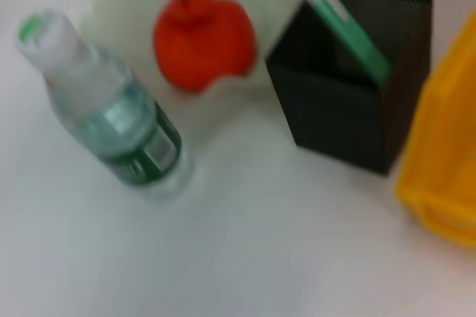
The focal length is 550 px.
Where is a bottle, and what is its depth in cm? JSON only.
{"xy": [101, 104], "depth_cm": 34.2}
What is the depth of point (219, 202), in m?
0.420
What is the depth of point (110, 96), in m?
0.342
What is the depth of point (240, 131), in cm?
44.4
